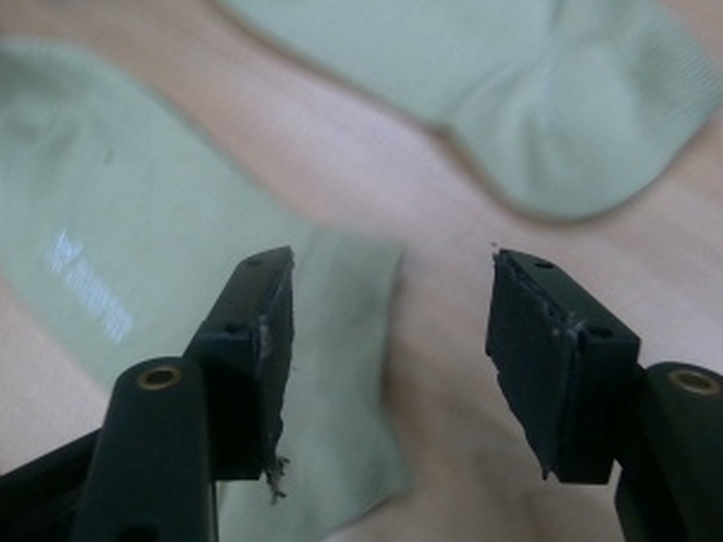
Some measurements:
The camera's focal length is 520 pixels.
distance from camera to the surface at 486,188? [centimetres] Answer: The camera is 15.9 centimetres from the surface at 486,188.
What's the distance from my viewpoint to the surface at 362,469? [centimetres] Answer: The surface at 362,469 sits about 13.5 centimetres away.
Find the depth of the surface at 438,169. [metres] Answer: 0.162 metres, roughly.
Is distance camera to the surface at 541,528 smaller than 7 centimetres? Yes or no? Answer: No
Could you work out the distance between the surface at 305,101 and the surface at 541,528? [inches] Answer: Just about 5.6 inches.
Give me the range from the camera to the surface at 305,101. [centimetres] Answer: Approximately 17.3 centimetres.
